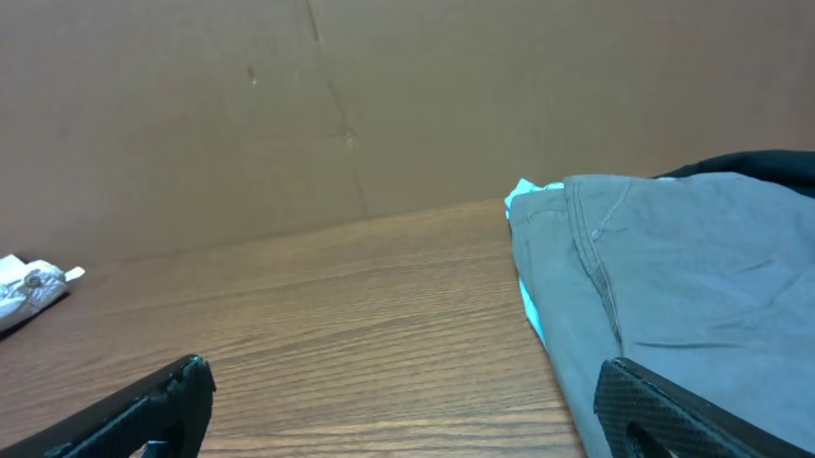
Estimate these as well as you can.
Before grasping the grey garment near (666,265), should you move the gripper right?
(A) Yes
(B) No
(A) Yes
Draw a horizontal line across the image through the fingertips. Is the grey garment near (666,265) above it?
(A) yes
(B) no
(A) yes
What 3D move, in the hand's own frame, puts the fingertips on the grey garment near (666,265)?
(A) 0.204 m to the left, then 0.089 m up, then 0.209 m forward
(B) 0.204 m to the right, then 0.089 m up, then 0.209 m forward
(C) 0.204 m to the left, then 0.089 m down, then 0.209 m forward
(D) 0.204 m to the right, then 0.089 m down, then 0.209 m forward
(D) 0.204 m to the right, then 0.089 m down, then 0.209 m forward
